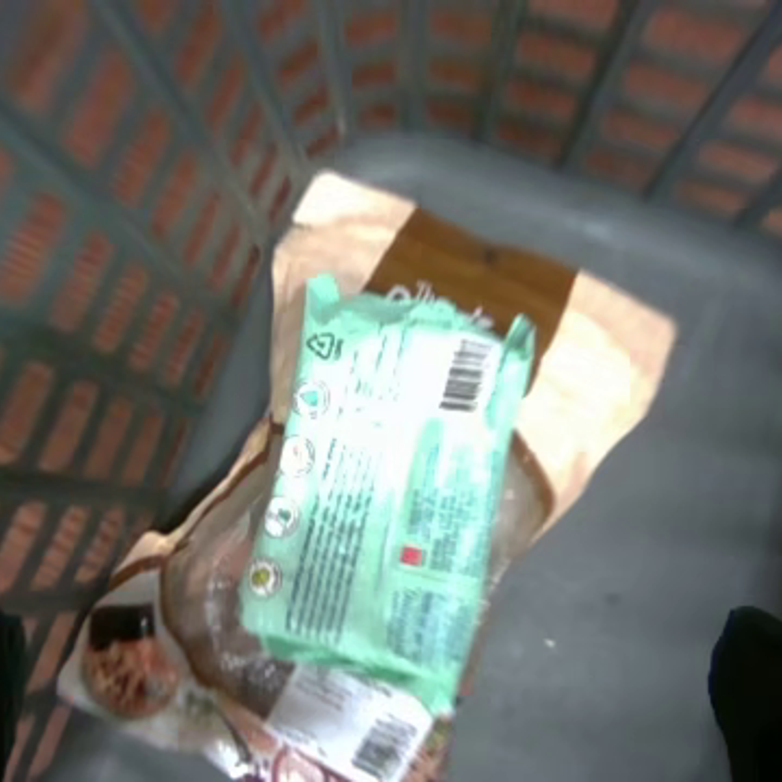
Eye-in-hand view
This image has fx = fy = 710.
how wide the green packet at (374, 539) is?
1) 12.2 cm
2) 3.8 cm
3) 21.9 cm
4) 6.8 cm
4
